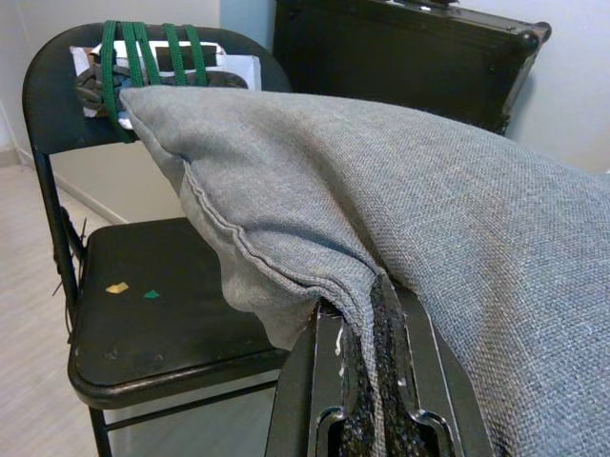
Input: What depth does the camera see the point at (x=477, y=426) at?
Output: Its depth is about 2.4 inches.
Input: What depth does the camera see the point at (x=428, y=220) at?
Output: Its depth is about 4.4 inches.
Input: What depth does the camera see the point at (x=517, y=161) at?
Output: Its depth is about 5.3 inches.
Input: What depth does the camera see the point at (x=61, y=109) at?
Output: Its depth is about 23.0 inches.
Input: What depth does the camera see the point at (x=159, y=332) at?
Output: Its depth is about 22.0 inches.
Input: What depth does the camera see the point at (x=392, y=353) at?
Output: Its depth is about 3.0 inches.
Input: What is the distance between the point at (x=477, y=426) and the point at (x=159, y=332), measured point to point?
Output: Somewhere around 22.3 inches.
